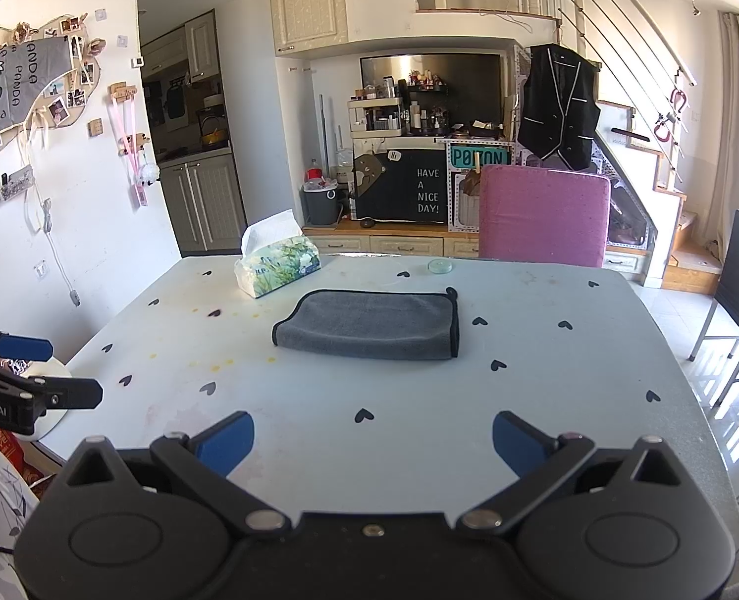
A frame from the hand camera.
Measured in 3D, the distance from the surface at (441, 413) to the surface at (126, 190) is 1368mm.
From where the picture was taken, the surface at (586, 284) is about 694mm away.
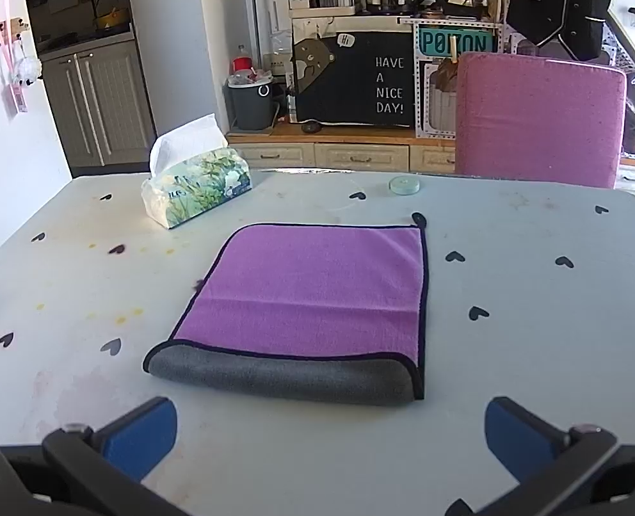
Measured in 3D, the distance from the surface at (265, 199) to the surface at (150, 357) is 392mm.
From where the picture was taken, the surface at (325, 66) is about 2239mm away.
